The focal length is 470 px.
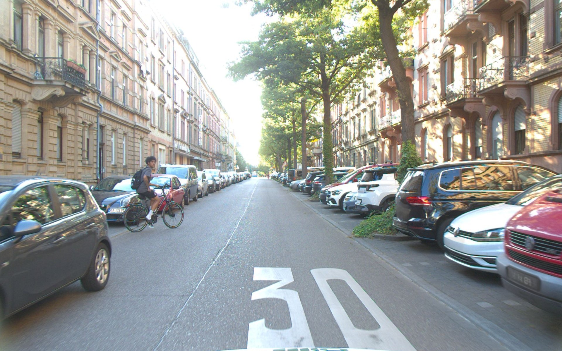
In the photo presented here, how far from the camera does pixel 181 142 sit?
5287cm

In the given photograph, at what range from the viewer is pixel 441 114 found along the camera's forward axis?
90.7ft

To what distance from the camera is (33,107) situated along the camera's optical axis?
62.3ft

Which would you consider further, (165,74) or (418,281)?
(165,74)

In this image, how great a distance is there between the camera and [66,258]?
524 centimetres

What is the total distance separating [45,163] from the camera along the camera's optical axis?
20.3 m

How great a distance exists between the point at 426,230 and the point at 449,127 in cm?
2008

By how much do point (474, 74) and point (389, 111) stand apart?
15.0 meters

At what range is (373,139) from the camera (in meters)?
44.3

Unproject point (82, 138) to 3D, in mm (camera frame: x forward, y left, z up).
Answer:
(23890, 10282, 1644)

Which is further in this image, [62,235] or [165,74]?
[165,74]

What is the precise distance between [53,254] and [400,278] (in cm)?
467

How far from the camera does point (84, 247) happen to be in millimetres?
5602

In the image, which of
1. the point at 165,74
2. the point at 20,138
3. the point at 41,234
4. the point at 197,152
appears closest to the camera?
the point at 41,234

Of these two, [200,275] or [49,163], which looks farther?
[49,163]

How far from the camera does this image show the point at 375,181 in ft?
44.8

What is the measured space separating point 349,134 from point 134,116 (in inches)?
1197

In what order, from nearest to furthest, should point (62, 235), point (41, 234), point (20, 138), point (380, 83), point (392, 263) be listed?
1. point (41, 234)
2. point (62, 235)
3. point (392, 263)
4. point (20, 138)
5. point (380, 83)

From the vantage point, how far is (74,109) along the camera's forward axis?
2320 centimetres

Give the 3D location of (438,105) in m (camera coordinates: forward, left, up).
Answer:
(28.36, -9.20, 3.86)

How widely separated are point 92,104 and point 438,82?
19651 millimetres

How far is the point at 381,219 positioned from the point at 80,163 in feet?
57.0

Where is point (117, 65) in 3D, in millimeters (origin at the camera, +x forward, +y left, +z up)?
(30076, 10724, 6536)
